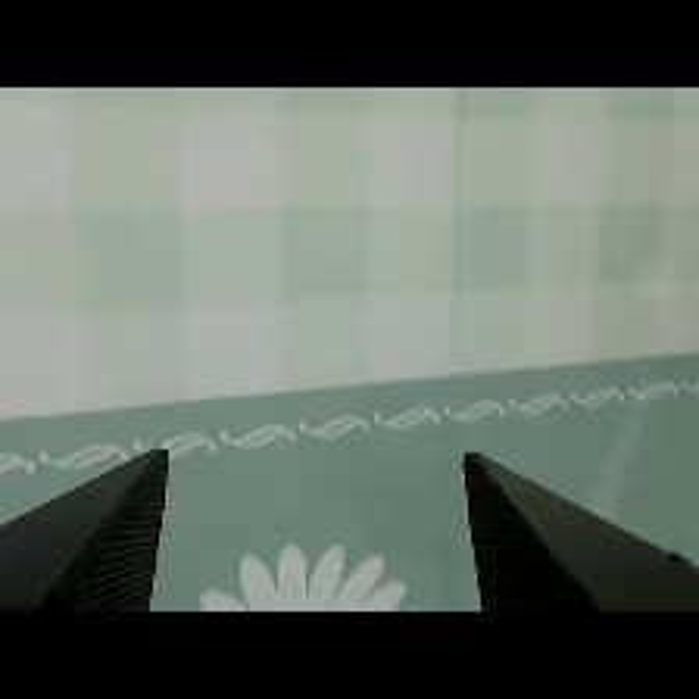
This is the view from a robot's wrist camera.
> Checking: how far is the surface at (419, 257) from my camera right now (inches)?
about 13.0 in
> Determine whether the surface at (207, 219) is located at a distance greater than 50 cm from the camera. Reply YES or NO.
NO
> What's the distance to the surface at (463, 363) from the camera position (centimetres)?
about 34.6 cm
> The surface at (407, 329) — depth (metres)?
about 0.333 m
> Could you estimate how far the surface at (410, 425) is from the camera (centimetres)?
about 34.1 cm
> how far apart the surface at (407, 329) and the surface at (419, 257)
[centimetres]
about 3.2 cm
